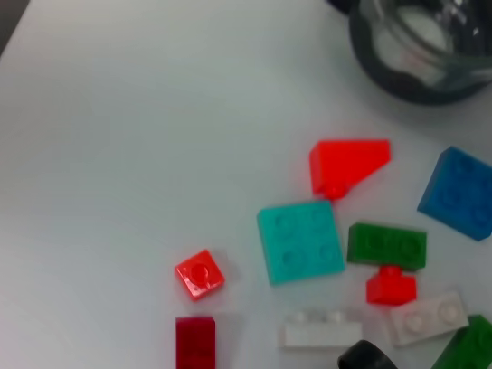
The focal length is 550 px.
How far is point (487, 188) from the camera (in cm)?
24.3
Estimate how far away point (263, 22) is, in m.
0.26
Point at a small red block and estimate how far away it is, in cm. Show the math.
Location: (199, 271)
Opposite edges: (189, 258), (210, 293)
Span in pixels = sqrt((210 - 189)^2 + (293 - 258)^2) = 41 px
Real span: about 1.6 cm
Depth = focal length * real span / span in pixels = 550 * 1.6 / 41 = 21.5 cm
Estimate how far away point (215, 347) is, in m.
0.22
